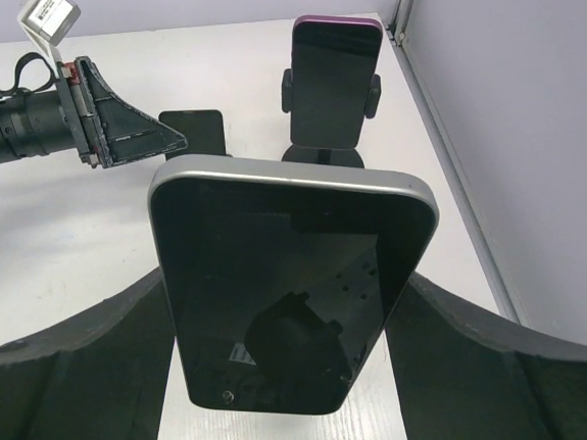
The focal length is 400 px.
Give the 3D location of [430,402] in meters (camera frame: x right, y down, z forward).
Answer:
(0.033, 0.045, 0.098)

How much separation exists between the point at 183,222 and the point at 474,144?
0.54 meters

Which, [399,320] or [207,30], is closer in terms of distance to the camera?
[399,320]

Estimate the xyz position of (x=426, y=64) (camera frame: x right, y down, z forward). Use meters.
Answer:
(0.220, -0.257, 0.662)

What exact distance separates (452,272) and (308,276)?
1.317 ft

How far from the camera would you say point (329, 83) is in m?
0.35

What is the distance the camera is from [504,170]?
49.2 cm

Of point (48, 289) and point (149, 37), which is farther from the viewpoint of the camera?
point (149, 37)

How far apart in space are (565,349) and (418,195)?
4.2cm

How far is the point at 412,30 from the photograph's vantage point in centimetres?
70.3

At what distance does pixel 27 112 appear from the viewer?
0.34 metres

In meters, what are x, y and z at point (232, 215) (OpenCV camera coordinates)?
(-0.015, -0.001, 0.096)

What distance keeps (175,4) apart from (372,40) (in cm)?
48.4

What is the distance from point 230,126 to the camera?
0.57 m

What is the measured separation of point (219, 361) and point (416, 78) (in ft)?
2.09

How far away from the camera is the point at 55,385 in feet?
0.21

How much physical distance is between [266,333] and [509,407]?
8.4cm

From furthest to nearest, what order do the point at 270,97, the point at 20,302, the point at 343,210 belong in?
the point at 270,97, the point at 20,302, the point at 343,210

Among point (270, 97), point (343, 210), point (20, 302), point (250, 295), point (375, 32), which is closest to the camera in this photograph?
point (343, 210)

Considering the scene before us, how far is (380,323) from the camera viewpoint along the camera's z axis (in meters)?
0.13

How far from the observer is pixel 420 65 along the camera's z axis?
0.68 meters

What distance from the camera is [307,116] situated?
0.38 meters

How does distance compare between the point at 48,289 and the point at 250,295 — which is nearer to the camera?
the point at 250,295
